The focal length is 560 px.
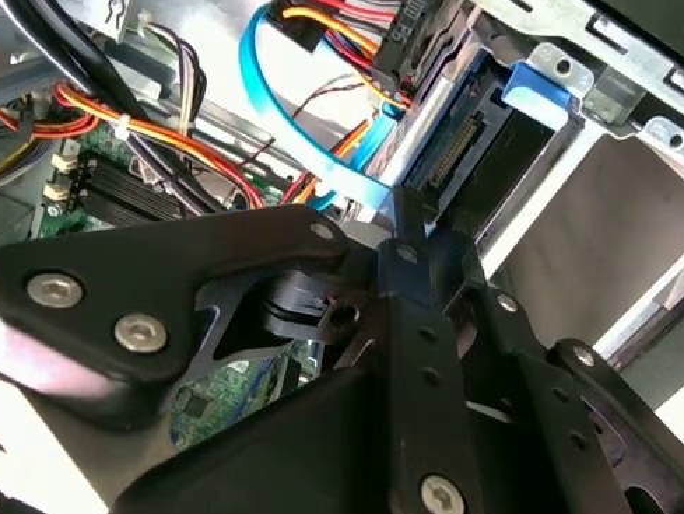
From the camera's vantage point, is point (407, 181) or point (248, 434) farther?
point (407, 181)

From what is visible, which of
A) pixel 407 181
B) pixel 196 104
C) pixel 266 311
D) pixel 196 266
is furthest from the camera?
pixel 196 104

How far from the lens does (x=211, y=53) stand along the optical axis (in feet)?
0.978

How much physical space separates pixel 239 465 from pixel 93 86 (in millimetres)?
187

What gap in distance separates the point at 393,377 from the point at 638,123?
0.336 feet

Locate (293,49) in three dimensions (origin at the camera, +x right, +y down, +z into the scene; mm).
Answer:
(-25, -107, 290)

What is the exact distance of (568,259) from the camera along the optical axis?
24.6cm

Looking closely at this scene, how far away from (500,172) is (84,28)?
0.653ft

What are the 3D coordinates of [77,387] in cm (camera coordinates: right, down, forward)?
(-3.2, 1.6, 6.9)

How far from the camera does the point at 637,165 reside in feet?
0.725

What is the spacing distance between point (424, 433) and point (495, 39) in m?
0.107

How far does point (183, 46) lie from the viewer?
0.253 meters

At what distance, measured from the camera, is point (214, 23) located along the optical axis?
290mm

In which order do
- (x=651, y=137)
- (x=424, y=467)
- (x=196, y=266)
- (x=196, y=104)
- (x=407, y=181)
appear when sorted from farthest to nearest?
(x=196, y=104) → (x=407, y=181) → (x=651, y=137) → (x=196, y=266) → (x=424, y=467)

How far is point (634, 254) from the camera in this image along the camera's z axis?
0.640ft

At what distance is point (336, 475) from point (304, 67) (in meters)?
0.259

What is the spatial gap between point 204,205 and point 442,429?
201 millimetres

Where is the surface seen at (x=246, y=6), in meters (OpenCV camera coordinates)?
(-0.048, -0.126, 0.283)

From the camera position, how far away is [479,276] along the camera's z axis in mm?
129

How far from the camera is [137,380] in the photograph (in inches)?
2.69

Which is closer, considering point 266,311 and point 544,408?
point 544,408

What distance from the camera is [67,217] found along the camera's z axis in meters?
0.341

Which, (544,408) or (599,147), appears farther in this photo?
(599,147)
